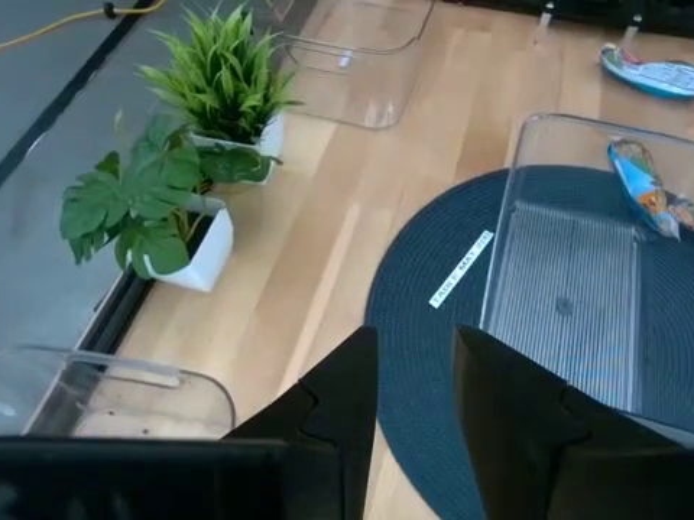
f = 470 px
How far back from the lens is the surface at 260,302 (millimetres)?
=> 419 millimetres.
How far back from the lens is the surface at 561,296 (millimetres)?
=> 408 millimetres.
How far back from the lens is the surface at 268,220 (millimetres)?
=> 466 millimetres.
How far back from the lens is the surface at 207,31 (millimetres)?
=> 387 millimetres.
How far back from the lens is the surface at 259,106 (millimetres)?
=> 401 millimetres.
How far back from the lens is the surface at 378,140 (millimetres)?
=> 517 millimetres.
